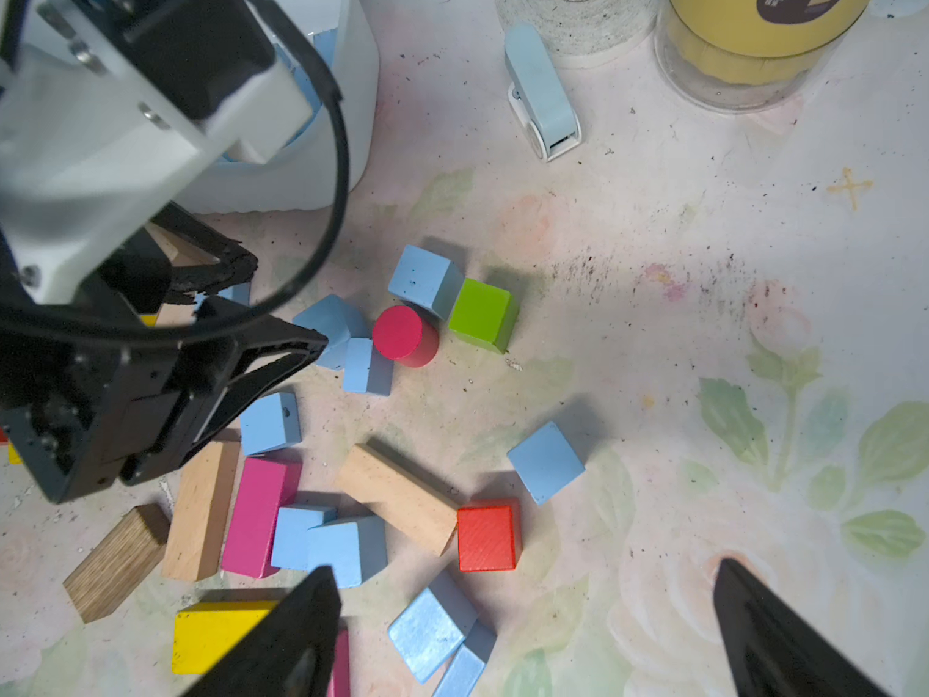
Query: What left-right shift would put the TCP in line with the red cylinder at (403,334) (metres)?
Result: From here, 0.067 metres left.
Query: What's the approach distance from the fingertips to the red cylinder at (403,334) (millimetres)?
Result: Roughly 151 millimetres ahead of the tips.
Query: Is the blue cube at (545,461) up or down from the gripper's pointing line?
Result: It's down in the gripper's frame.
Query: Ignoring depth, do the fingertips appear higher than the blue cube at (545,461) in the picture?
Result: No.
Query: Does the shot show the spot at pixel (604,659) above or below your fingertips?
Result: In the shot, the spot at pixel (604,659) is below the fingertips.
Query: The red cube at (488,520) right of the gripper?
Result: No
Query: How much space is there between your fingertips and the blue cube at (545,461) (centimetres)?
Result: 12.1 centimetres from the fingertips.
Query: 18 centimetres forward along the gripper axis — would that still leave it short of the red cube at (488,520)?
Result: No
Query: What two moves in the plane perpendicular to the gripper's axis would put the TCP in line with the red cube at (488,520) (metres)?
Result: The gripper should go 0.016 metres left and 0.083 metres down.
